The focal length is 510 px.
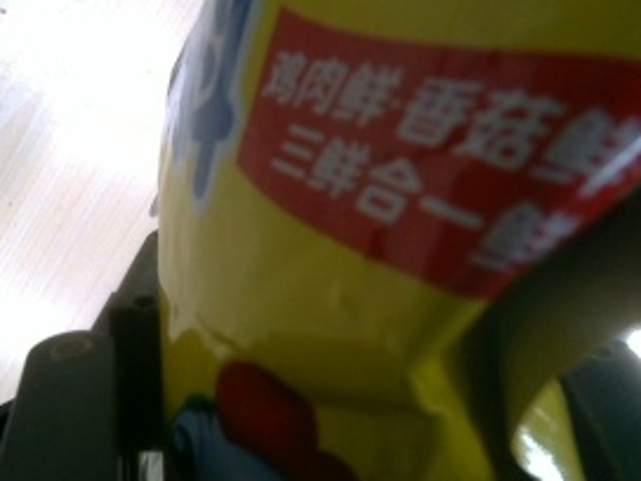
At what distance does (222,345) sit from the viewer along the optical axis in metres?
0.063

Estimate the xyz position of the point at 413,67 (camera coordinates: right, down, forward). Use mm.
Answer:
(9, -16, 50)

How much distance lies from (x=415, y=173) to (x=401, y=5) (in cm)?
1.6

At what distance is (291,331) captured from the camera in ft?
0.189

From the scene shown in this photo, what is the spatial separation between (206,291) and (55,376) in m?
0.025

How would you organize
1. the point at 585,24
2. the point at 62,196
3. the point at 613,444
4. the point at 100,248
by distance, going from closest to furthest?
the point at 585,24
the point at 613,444
the point at 62,196
the point at 100,248

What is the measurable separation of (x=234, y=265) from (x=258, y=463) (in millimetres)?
24

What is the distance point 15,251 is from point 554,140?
1.084 ft

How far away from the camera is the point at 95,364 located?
0.229 feet

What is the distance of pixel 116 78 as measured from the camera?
11.62 inches

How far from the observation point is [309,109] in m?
0.054

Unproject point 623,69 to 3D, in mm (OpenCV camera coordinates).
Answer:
(24, -14, 44)

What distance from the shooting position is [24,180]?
0.266 m

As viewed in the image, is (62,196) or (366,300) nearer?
(366,300)

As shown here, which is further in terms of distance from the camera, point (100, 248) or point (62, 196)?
point (100, 248)

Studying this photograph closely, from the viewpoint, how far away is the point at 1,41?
0.191 meters

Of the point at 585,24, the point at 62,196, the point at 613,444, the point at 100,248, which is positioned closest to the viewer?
the point at 585,24

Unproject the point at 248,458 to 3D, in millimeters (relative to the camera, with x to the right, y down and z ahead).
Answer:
(-9, 26, 61)

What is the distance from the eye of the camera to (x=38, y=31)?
20.9 centimetres

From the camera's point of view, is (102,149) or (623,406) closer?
(623,406)

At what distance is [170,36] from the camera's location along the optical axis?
1.077 feet

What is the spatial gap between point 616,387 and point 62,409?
7.3 centimetres

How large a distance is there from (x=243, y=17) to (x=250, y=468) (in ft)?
0.174
